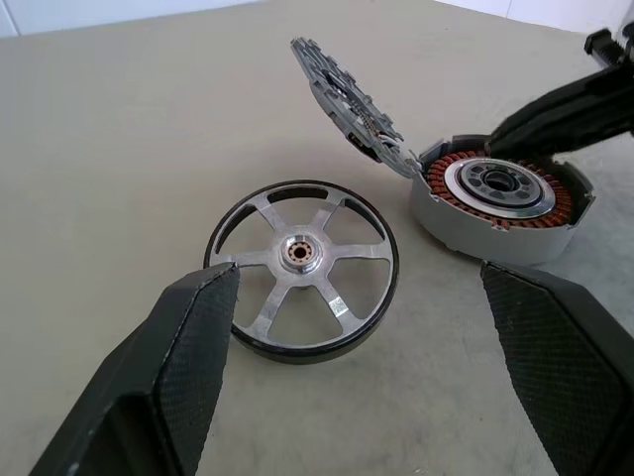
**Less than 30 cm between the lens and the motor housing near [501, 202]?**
yes

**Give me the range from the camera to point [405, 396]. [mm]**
155 mm

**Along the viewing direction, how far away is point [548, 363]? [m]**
0.073 m

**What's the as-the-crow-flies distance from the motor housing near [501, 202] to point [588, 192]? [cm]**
4.6 cm

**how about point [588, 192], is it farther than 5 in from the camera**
yes

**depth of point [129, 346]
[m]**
0.064 m

